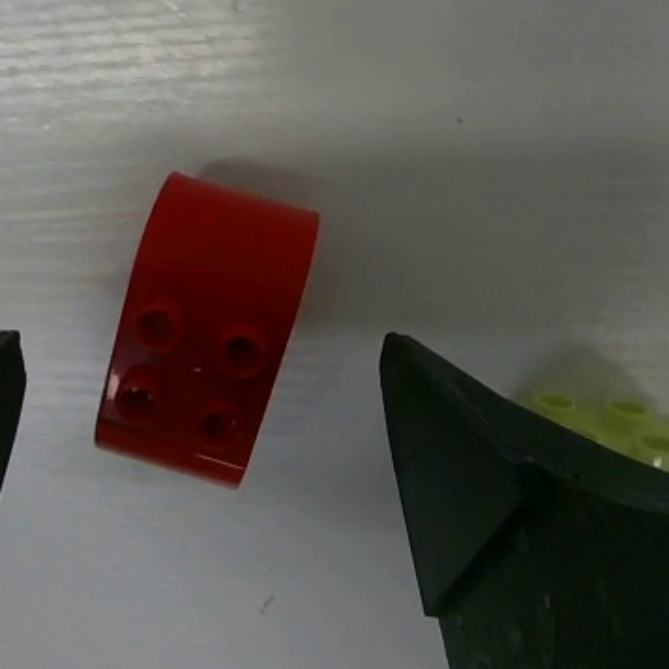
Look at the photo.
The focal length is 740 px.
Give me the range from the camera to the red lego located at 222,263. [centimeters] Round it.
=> About 14 centimeters.
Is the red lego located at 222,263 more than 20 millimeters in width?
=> Yep.
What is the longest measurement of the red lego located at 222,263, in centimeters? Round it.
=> About 6 centimeters.
